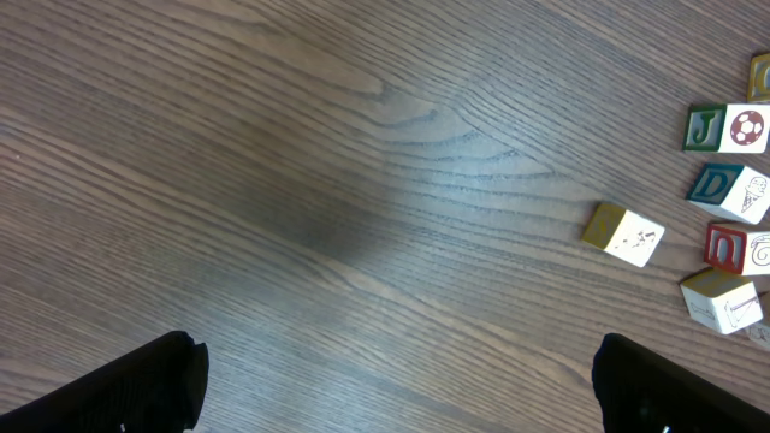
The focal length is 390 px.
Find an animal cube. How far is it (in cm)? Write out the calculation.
Position in the image: (621, 232)
Endpoints: (613, 254), (633, 212)
Size in the image = √((633 - 613)² + (254 - 212)²) = 47 px
True size ≈ 2.9 cm
Distance from the camera = focal length × true size / size in the image = 390 × 2.9 / 47 = 24.1 cm
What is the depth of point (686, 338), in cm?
30.2
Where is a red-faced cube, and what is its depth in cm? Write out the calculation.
Position in the image: (736, 242)
Endpoints: (737, 224), (737, 273)
Size in the image = 273 - 224 = 49 px
True size ≈ 3.4 cm
Distance from the camera = focal length × true size / size in the image = 390 × 3.4 / 49 = 27.1 cm
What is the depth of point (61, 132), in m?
0.248
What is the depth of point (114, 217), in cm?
26.0
